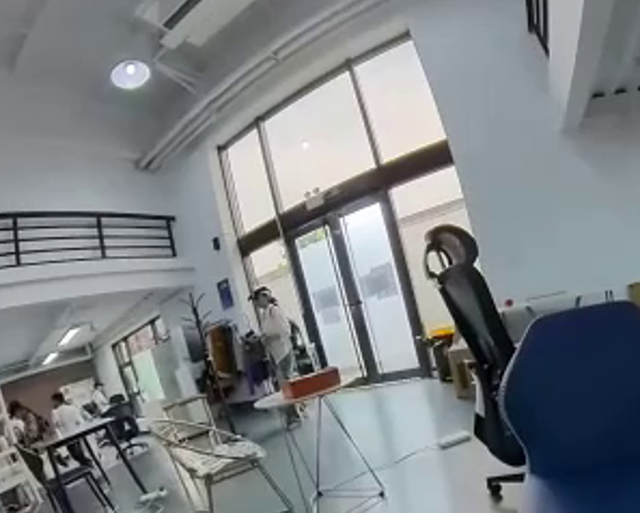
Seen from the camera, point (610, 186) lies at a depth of 237.4 centimeters.
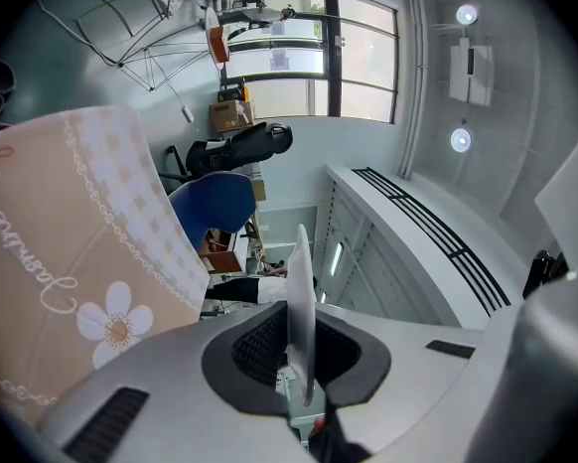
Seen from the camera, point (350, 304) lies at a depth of 336.9 centimeters.
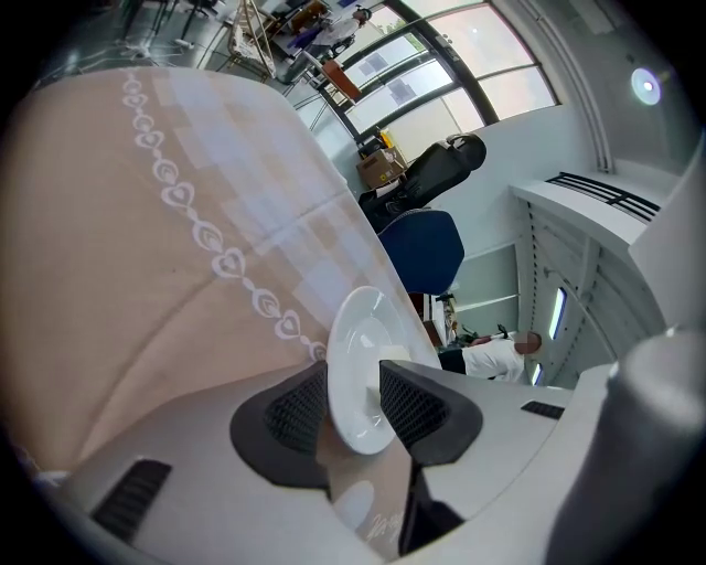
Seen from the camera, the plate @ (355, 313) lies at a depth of 14.2 centimeters.
